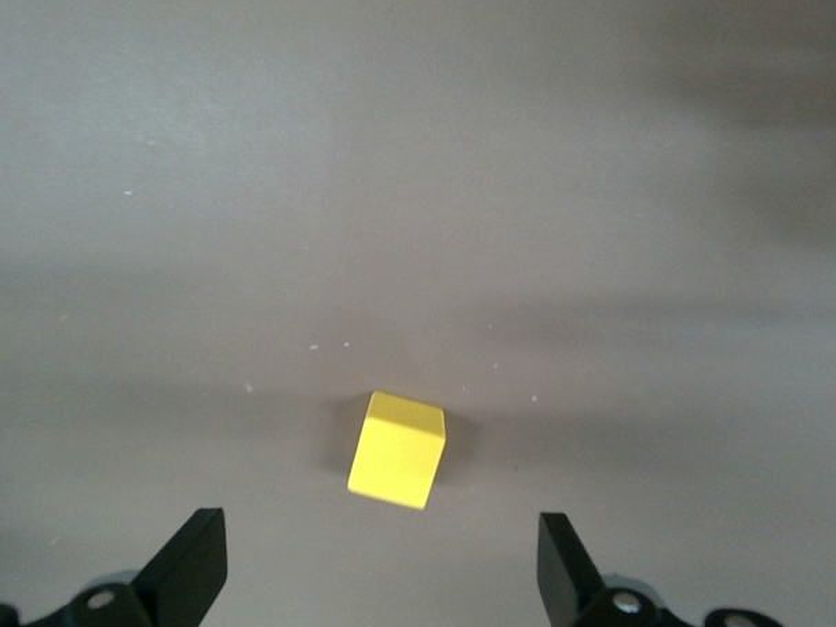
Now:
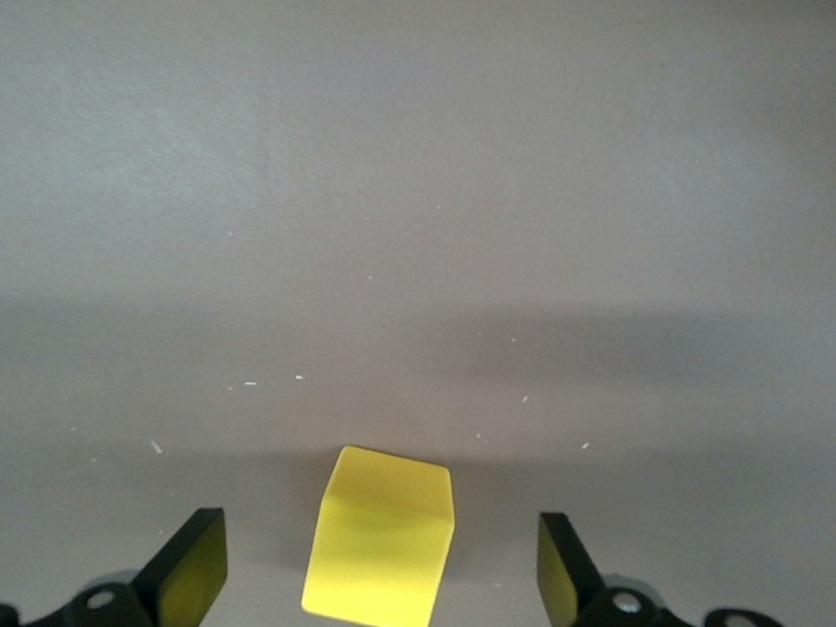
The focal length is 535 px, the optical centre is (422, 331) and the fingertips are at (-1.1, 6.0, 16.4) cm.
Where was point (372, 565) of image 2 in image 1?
[393, 463]
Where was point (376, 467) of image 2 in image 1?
[396, 405]
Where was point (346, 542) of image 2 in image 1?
[377, 447]
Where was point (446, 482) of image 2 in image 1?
[441, 418]
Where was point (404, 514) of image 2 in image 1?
[413, 433]
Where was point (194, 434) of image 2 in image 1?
[274, 379]
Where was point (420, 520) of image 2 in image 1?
[423, 436]
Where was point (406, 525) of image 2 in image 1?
[415, 440]
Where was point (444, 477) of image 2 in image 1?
[440, 414]
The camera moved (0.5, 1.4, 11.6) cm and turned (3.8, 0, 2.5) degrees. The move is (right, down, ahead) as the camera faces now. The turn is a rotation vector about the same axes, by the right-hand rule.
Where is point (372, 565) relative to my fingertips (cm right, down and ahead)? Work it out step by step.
Match in image 1: (393, 463)
Lens distortion: small
With the camera's turn undone = (393, 463) rotated by (-3.8, 0, -2.5) degrees = (399, 502)
Parallax in y = 502 - 565 = -63 px
Pixels from centre = 502 - 331 = 171 px
Depth = (focal length · move down - pixels from centre · move ahead) / parallax = (535 · 1.4 - 171 · 11.6) / (-63) = (749 - 1983.6) / (-63) = -1234.6 / (-63) = 19.6 cm
Right of the camera = (x - centre x) · depth / focal length = (372 - 422) · 19.6 / 535 = -1.8 cm
Down from the camera = (y - centre y) · depth / focal length = (565 - 331) · 19.6 / 535 = 8.6 cm
From the fingertips = (right, down, depth) - fingertips = (-1.8, 8.6, 19.6) - (-1.1, 6.0, 16.4) = (-0.7, 2.6, 3.2) cm
Between the fingers? no
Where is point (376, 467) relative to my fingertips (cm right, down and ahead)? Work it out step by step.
Match in image 1: (396, 405)
Lens distortion: small
With the camera's turn undone = (396, 405) rotated by (-3.8, 0, -2.5) degrees = (400, 443)
Parallax in x = 400 - 376 = 24 px
Pixels from centre = 400 - 422 = -22 px
Depth = (focal length · move right - pixels from centre · move ahead) / parallax = (535 · 0.5 - (-22) · 11.6) / 24 = (267.5 - (-255.2)) / 24 = 522.7 / 24 = 21.8 cm
Right of the camera = (x - centre x) · depth / focal length = (376 - 422) · 21.8 / 535 = -1.9 cm
Down from the camera = (y - centre y) · depth / focal length = (467 - 331) · 21.8 / 535 = 5.5 cm
From the fingertips = (right, down, depth) - fingertips = (-1.9, 5.5, 21.8) - (-1.1, 6.0, 16.4) = (-0.8, -0.5, 5.4) cm
Between the fingers? no
